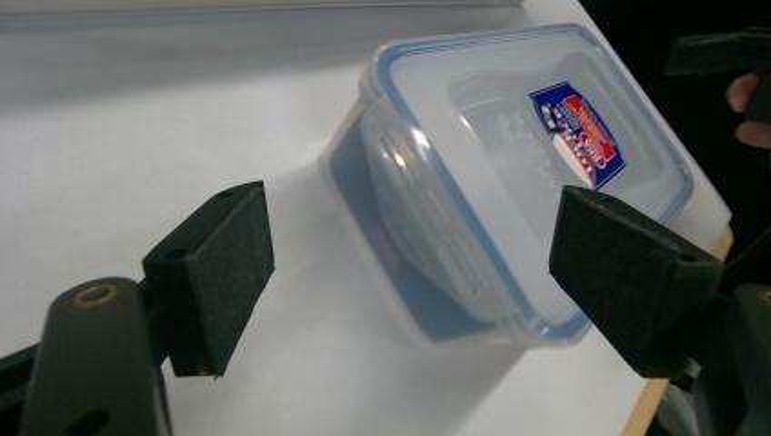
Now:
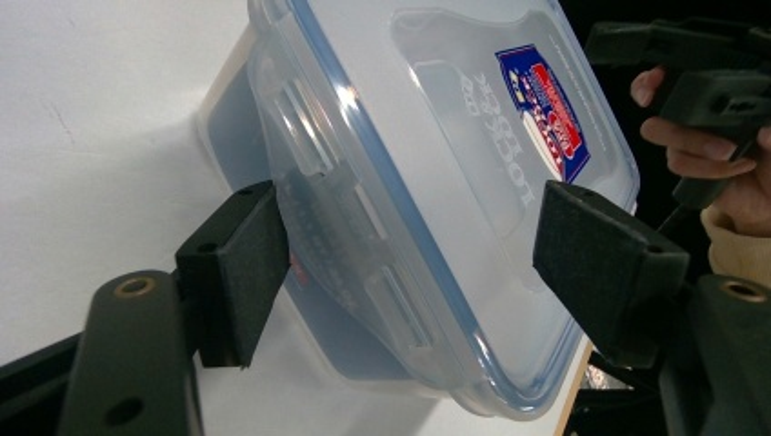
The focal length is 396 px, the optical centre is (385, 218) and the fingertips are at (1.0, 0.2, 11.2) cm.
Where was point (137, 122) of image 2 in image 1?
[286, 164]
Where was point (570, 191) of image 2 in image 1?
[589, 197]
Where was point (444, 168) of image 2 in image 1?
[488, 177]
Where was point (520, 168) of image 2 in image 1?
[551, 175]
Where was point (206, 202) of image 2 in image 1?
[329, 214]
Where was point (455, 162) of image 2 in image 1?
[496, 173]
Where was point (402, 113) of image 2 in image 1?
[459, 145]
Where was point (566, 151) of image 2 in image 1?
[598, 162]
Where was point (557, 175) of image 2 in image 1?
[587, 181]
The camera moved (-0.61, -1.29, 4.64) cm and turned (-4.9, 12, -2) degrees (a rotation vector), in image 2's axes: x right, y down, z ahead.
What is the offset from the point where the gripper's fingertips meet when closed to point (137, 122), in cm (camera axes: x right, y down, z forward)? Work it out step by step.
Same point in image 1: (286, 164)
Lens distortion: small
Corrected for the turn = (286, 164) rotated by (4.9, -12, 2) degrees = (192, 118)
Shift in x = 192 - 137 = 55 px
Pixels from centre = 192 - 385 = -193 px
Depth = (focal length · move right - pixels from centre · move ahead) / shift = (396 · (-0.61) - (-193) · 4.64) / 55 = (-241.56 - (-895.52)) / 55 = 653.96 / 55 = 11.9 cm
Right of the camera = (x - centre x) · depth / focal length = (137 - 385) · 11.9 / 396 = -7.5 cm
Down from the camera = (y - centre y) · depth / focal length = (122 - 218) · 11.9 / 396 = -2.9 cm
From the fingertips = (right, down, depth) - fingertips = (-7.5, -2.9, 11.9) - (1.0, 0.2, 11.2) = (-8.5, -3.1, 0.7) cm
Between the fingers? no
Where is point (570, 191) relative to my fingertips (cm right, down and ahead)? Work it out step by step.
Same point in image 1: (589, 197)
Lens distortion: small
Corrected for the turn = (589, 197) rotated by (4.9, -12, 2) degrees = (495, 171)
Shift in x = 495 - 570 = -75 px
Pixels from centre = 495 - 385 = 110 px
Depth = (focal length · move right - pixels from centre · move ahead) / shift = (396 · (-0.61) - 110 · 4.64) / (-75) = (-241.56 - 510.4) / (-75) = -751.96 / (-75) = 10.0 cm
Right of the camera = (x - centre x) · depth / focal length = (570 - 385) · 10.0 / 396 = 4.7 cm
Down from the camera = (y - centre y) · depth / focal length = (191 - 218) · 10.0 / 396 = -0.7 cm
From the fingertips = (right, down, depth) - fingertips = (4.7, -0.7, 10.0) - (1.0, 0.2, 11.2) = (3.7, -0.9, -1.2) cm
Between the fingers? maybe
